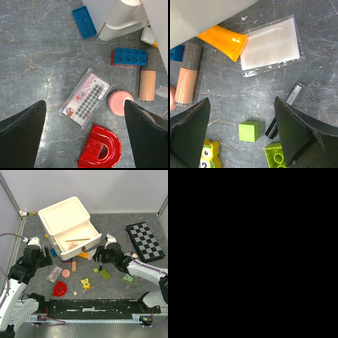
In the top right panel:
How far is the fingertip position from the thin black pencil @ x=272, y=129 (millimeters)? 95 millimeters
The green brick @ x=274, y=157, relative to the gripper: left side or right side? Right
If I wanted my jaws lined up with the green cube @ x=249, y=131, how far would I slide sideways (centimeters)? Right by 1.0 centimeters
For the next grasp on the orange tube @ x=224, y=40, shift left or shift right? Left
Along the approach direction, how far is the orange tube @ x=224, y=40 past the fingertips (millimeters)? 133 millimeters
